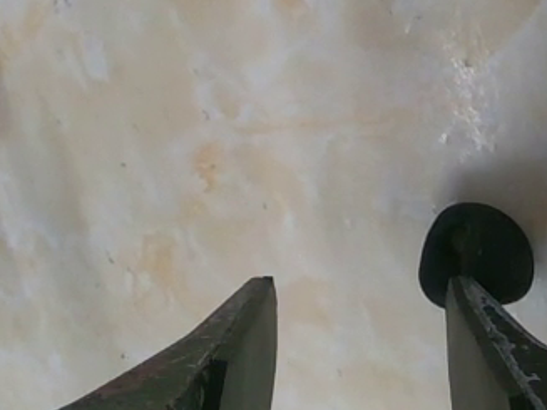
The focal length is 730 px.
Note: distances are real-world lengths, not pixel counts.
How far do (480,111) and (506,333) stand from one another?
2.26 inches

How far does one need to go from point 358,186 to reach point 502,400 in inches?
3.85

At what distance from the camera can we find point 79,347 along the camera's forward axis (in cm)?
30.6

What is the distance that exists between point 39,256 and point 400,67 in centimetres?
19.8

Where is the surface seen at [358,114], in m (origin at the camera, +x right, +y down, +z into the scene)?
(0.020, -0.021, 0.169)

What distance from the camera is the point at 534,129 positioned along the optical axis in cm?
13.9

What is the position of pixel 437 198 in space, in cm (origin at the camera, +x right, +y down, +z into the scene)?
(3.7, -0.1, 16.1)

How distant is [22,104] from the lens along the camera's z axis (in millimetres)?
277

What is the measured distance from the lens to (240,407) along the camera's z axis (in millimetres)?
103

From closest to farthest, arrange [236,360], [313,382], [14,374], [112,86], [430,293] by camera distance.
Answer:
1. [236,360]
2. [430,293]
3. [313,382]
4. [112,86]
5. [14,374]

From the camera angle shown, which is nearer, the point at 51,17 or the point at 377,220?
the point at 377,220

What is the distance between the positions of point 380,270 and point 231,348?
82 millimetres

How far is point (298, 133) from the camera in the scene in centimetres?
18.5

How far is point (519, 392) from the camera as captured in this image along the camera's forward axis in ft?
0.276

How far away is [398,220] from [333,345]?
4.8 centimetres

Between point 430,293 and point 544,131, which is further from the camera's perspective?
point 430,293

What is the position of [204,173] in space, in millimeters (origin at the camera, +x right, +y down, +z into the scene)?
(-19, -9, 216)

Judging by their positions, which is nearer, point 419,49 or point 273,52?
point 419,49

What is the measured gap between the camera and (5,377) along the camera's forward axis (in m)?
0.369

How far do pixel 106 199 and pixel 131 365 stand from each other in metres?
0.067

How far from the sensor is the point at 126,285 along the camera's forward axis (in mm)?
266

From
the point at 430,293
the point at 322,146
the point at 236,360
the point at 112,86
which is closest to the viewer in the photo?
the point at 236,360

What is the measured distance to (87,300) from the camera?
0.290m
